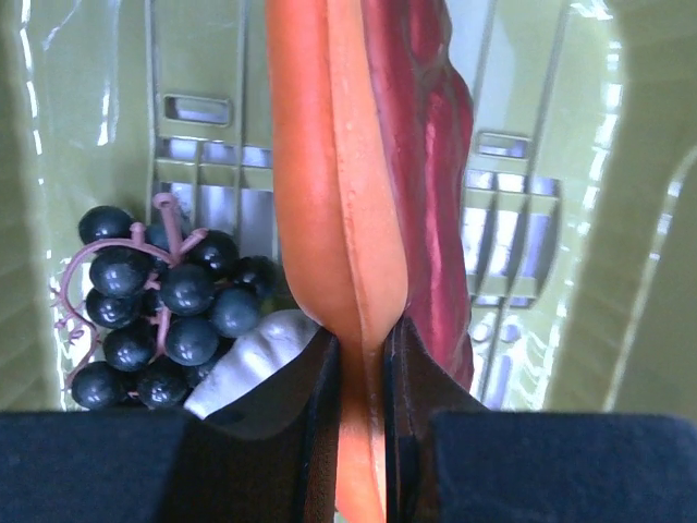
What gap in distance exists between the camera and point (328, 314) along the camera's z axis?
0.118 meters

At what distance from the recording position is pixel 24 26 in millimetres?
177

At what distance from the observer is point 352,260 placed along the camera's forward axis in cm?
11.1

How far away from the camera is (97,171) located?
19.8 centimetres

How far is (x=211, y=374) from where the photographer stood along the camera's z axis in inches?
7.10

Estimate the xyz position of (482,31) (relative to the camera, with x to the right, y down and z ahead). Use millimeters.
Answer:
(55, -94, 188)

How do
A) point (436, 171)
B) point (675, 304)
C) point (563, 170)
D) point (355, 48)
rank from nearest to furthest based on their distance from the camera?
1. point (355, 48)
2. point (436, 171)
3. point (675, 304)
4. point (563, 170)

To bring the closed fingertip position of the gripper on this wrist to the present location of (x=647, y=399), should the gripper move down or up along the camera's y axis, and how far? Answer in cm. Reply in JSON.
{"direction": "down", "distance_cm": 3.8}

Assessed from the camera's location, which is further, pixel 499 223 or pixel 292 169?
pixel 499 223

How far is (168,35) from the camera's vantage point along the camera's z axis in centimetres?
18.3

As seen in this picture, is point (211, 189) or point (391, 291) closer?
point (391, 291)

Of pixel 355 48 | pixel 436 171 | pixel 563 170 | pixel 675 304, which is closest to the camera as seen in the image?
pixel 355 48

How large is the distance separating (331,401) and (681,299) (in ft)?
0.517

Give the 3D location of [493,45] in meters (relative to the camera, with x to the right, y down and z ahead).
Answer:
(0.060, -0.090, 0.191)

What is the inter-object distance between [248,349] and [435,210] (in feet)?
0.293

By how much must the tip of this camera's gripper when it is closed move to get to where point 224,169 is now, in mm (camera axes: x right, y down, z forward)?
(-57, -58, 52)

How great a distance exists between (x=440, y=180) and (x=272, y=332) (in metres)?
0.089

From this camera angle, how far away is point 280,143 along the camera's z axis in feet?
0.365

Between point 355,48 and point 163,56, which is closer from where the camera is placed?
point 355,48

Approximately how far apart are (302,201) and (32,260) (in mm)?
146

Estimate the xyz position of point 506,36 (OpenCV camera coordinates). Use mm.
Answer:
(66, -93, 190)

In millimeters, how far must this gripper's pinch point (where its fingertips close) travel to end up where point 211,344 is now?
63

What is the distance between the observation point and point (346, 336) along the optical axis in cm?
11.8

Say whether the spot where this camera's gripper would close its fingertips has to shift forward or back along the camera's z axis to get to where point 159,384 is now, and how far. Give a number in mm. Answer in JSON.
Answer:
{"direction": "forward", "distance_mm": 34}

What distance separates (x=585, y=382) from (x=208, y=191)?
19.7 cm

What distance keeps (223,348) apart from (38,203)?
0.312 feet

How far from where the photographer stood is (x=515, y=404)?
0.252 meters
